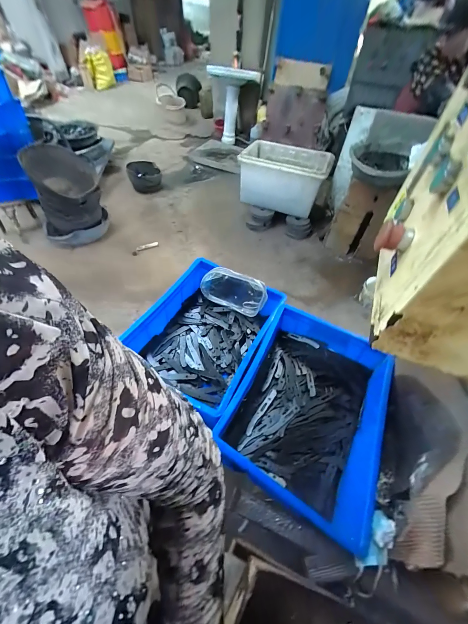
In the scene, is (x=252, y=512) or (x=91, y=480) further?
(x=252, y=512)

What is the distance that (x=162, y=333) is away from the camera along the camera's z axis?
70.5cm

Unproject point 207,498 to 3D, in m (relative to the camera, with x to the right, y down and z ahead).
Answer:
(-0.026, 0.181, 0.240)

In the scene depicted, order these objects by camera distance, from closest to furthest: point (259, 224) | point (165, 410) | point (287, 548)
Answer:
point (165, 410) < point (287, 548) < point (259, 224)

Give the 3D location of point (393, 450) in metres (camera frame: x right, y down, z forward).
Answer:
(0.341, 0.297, 0.525)

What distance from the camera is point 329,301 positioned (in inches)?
68.99

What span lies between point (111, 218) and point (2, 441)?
226.8 cm

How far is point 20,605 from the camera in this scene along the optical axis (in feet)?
0.387

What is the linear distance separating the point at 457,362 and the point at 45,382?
14.09 inches

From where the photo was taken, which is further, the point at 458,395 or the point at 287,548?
the point at 287,548

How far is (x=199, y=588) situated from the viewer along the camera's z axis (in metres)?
0.222

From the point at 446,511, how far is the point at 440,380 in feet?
0.663

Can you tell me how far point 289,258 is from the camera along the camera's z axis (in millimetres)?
2214

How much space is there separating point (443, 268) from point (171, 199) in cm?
282.2

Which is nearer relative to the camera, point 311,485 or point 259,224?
point 311,485

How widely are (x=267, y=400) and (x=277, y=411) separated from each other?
0.117ft

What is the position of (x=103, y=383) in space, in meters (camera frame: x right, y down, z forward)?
(-0.080, 0.044, 0.150)

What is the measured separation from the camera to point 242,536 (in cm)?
43.9

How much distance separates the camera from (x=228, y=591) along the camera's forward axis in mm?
368

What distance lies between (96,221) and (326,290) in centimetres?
183.4

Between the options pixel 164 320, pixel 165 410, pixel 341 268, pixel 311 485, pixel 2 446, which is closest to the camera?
pixel 2 446

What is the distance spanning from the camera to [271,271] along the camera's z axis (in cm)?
224.9

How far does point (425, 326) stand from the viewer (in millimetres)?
243
